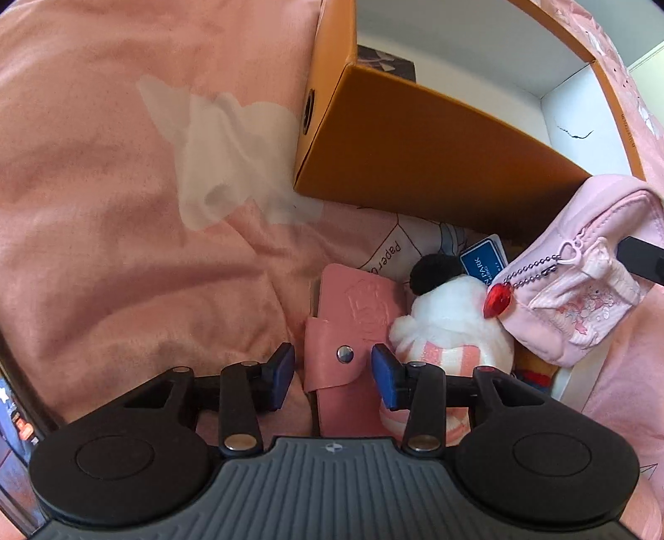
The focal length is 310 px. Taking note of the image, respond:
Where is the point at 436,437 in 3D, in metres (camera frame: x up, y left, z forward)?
(-0.038, -0.024, 0.060)

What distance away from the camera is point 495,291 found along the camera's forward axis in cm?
14.7

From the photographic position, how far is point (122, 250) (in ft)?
0.305

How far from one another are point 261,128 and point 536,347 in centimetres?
21.5

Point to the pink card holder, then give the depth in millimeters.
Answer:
(353, 332), 160 millimeters

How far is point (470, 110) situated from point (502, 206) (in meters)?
0.096

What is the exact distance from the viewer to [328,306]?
6.31 inches

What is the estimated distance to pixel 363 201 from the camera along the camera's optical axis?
18.8 centimetres

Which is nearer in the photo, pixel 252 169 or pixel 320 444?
pixel 320 444

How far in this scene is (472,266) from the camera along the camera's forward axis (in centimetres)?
21.1

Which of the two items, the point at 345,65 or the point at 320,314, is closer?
the point at 345,65

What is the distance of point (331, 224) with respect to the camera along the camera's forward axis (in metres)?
0.191

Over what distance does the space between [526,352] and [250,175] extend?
0.210m

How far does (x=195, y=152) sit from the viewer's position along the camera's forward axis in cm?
16.4

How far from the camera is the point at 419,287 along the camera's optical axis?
7.17 inches

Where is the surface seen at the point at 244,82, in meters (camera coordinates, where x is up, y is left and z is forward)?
(0.134, 0.062, 0.187)

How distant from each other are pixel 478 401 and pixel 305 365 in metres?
0.091

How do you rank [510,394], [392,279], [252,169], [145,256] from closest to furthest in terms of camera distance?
[510,394]
[145,256]
[252,169]
[392,279]
